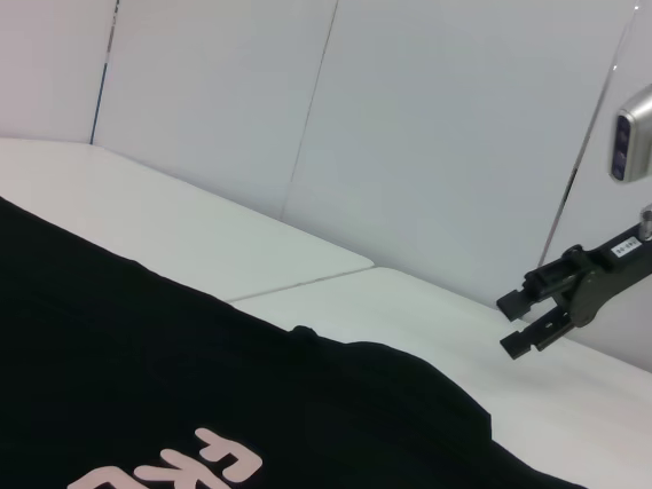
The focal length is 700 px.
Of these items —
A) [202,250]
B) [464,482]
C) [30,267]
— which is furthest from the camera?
[202,250]

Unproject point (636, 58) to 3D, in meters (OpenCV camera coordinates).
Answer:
(0.348, -0.209, 0.796)

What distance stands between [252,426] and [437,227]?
53.9 centimetres

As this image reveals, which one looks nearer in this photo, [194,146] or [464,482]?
[464,482]

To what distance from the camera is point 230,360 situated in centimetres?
52.7

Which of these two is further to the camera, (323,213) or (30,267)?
(323,213)

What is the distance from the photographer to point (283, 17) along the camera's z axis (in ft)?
3.23

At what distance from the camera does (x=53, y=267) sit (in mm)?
609

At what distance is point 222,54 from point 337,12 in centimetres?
19.1

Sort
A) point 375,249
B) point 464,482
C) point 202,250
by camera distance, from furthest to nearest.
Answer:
point 375,249 → point 202,250 → point 464,482

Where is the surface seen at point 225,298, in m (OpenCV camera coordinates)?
(-0.095, 0.051, 0.658)

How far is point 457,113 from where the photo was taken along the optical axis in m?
0.90

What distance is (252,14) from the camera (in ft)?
3.29

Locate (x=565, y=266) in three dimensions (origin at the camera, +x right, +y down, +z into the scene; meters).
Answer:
(0.206, 0.019, 0.609)

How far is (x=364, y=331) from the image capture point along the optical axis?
0.68 meters

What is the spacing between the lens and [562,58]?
32.72 inches

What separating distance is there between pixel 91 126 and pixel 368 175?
18.97 inches

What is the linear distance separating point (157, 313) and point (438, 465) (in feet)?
0.85

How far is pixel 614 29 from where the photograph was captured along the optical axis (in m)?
0.80

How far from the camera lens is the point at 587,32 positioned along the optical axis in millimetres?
815

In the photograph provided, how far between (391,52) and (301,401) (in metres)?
0.57

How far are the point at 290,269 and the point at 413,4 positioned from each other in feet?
1.26

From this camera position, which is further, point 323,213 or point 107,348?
point 323,213
